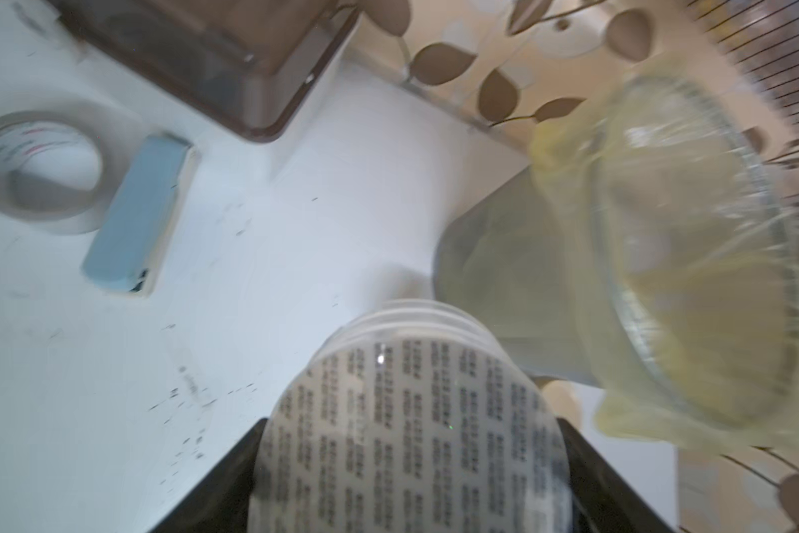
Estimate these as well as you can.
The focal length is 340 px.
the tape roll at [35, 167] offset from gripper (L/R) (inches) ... 14.1 to the left
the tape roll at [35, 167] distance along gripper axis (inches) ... 10.0
